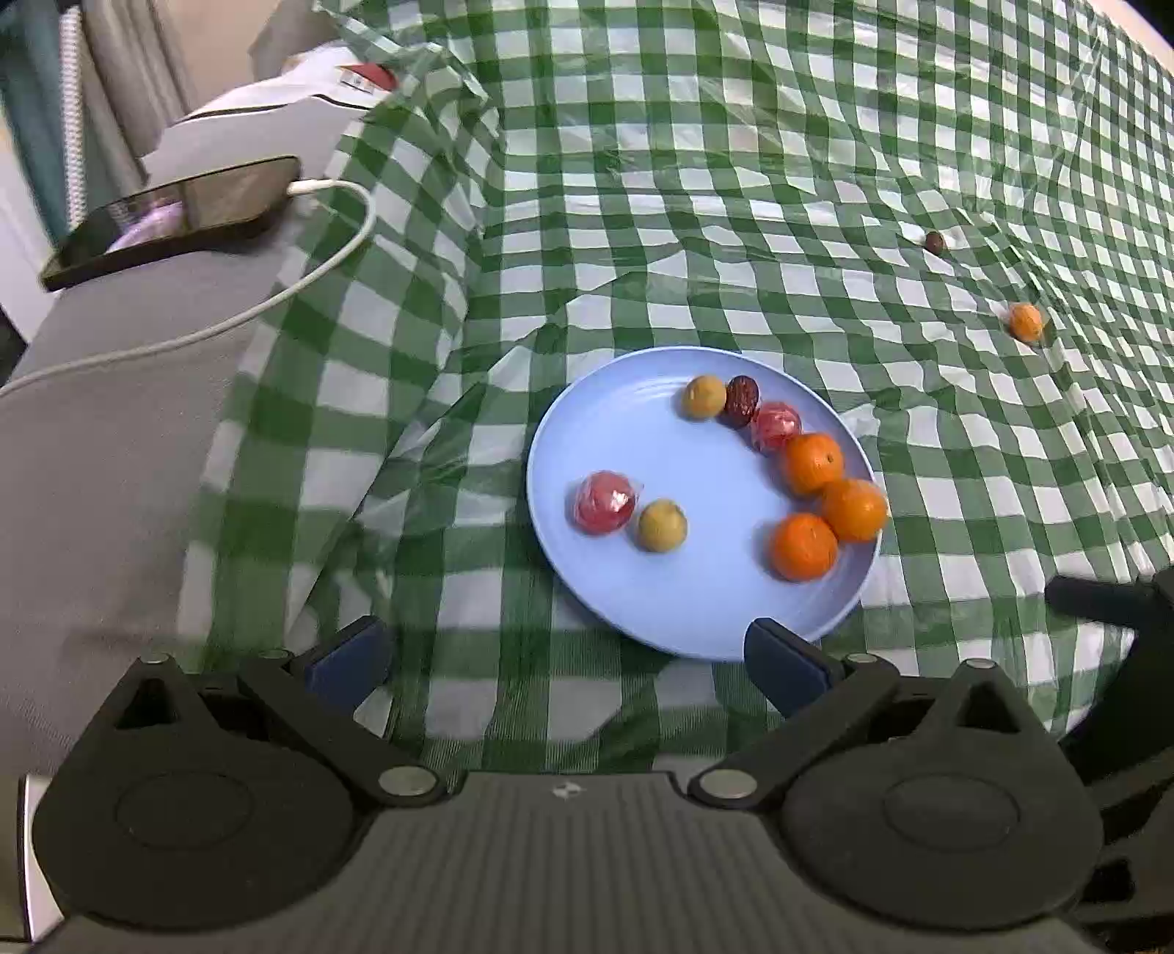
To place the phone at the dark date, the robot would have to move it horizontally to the right in the image.
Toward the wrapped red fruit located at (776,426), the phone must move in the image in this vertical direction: down.
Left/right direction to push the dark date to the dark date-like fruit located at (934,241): right.
